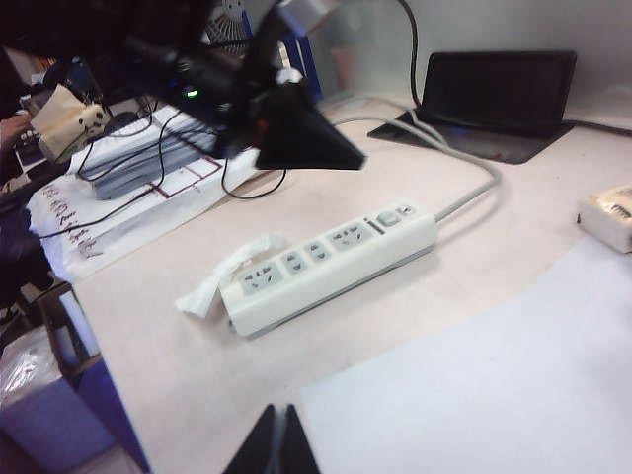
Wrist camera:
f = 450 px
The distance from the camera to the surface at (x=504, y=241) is 0.40 m.
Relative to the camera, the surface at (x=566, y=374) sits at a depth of 0.27 m.
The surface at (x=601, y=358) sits 0.28 m from the camera.
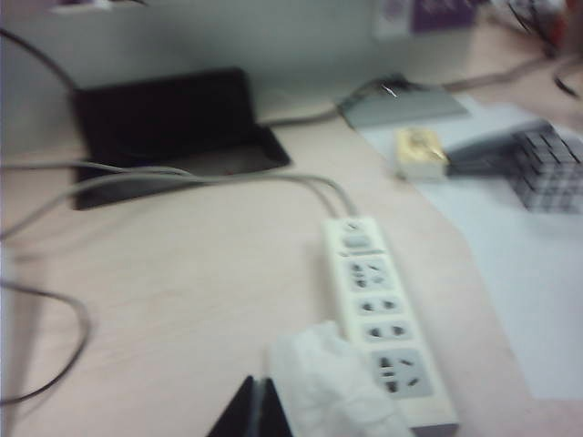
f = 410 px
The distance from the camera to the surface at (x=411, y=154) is 0.49 m.
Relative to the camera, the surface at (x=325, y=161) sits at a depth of 0.53 m.
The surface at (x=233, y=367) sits 0.32 m from the camera.
